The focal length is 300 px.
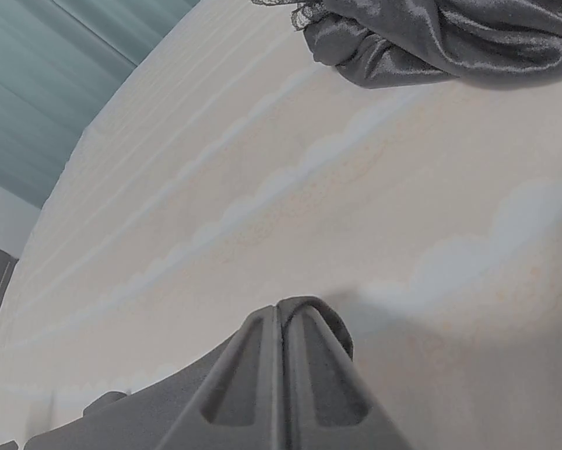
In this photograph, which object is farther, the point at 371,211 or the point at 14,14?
the point at 14,14

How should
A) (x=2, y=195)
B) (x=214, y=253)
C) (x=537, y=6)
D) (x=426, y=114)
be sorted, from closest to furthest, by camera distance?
(x=537, y=6) < (x=426, y=114) < (x=214, y=253) < (x=2, y=195)

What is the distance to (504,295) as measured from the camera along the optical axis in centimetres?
7.5

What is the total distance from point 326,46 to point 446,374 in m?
0.15

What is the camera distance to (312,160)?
0.482 feet

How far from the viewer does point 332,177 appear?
134mm

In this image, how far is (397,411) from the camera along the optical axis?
0.08 meters

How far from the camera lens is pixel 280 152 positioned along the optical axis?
16.6 centimetres

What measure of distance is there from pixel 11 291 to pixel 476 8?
42.94 inches

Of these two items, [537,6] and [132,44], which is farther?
[132,44]

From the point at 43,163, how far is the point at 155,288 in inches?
87.67

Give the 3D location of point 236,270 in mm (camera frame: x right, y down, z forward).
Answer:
(-22, 23, 151)

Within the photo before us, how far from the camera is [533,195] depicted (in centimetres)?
7.6

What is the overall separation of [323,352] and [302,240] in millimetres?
62

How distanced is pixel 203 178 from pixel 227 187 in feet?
0.12

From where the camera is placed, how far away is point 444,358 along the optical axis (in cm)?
8.0

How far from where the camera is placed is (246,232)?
0.16 metres

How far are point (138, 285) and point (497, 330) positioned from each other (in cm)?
21.5

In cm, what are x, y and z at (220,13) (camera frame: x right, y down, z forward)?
(-11.5, -38.7, 46.6)

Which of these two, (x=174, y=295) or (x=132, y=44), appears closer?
(x=174, y=295)

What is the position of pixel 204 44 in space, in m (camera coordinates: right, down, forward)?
(-0.123, -0.281, 0.414)

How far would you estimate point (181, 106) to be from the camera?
0.33 metres

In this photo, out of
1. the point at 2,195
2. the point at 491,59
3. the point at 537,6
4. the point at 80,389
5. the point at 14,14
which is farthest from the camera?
the point at 2,195
